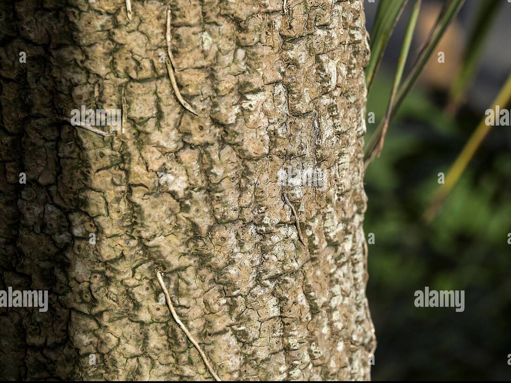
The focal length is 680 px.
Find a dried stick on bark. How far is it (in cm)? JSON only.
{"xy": [184, 328], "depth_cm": 48.3}
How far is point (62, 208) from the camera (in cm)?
46.8
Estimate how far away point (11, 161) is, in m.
0.469
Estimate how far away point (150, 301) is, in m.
0.478
